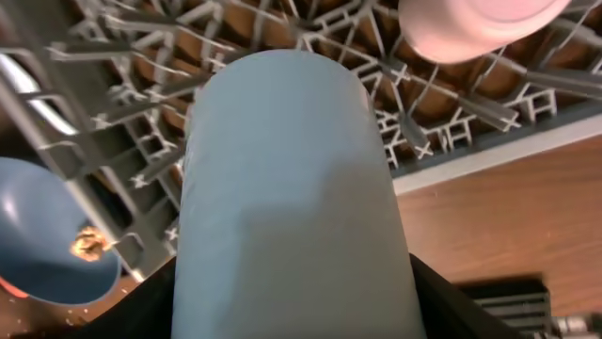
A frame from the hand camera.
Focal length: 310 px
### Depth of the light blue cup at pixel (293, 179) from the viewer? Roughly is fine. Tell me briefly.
Roughly 3 inches.

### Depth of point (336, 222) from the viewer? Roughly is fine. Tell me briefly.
Roughly 3 inches.

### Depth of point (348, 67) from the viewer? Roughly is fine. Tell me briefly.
Roughly 10 inches.

